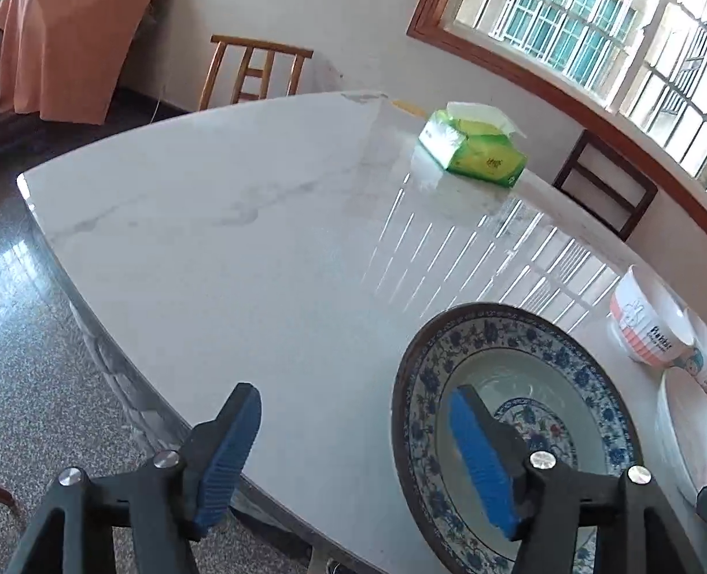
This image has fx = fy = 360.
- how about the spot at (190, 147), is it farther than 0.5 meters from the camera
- No.
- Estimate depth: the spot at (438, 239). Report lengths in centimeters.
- That's 31.0 centimeters.
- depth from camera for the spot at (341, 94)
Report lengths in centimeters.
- About 58.6 centimeters from the camera.
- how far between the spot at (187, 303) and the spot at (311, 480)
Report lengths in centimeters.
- Roughly 11.6 centimeters in a straight line.
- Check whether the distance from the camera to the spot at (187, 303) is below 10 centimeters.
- No.
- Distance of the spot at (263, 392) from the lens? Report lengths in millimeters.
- I'd say 164 millimeters.
